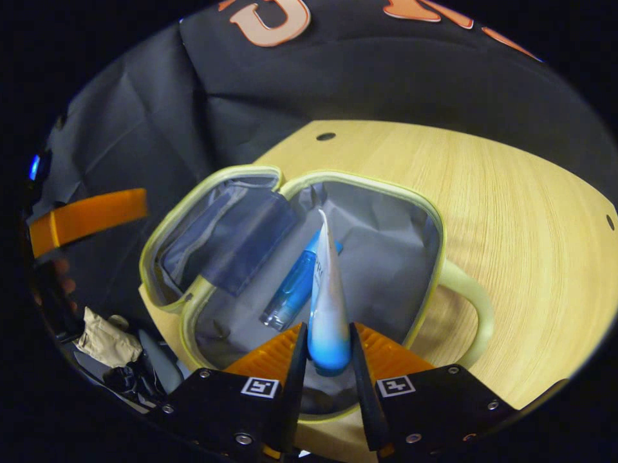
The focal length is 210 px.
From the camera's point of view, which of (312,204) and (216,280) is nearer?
(216,280)

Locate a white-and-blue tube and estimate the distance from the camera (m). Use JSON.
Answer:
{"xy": [326, 302], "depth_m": 0.112}

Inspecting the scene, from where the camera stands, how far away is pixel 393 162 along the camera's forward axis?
34.5 cm

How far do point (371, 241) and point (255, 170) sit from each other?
0.792ft

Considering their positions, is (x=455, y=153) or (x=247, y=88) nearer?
(x=455, y=153)

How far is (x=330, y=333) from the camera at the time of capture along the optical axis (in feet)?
0.343

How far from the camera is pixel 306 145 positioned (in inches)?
19.20

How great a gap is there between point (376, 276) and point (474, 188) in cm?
24.0

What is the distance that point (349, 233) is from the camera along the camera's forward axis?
10.96 inches

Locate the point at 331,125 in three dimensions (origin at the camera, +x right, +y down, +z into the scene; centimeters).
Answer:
(5.9, -34.5, 51.7)

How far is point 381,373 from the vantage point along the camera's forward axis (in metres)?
0.068

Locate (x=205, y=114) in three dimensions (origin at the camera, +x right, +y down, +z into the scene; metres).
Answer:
(-0.425, -0.529, 0.623)

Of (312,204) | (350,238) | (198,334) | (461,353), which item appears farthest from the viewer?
(312,204)

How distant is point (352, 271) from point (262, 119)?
66.3cm

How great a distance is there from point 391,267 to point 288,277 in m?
0.126

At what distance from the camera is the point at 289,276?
245 millimetres

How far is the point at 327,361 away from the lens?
100 mm

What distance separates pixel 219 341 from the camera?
8.27 inches
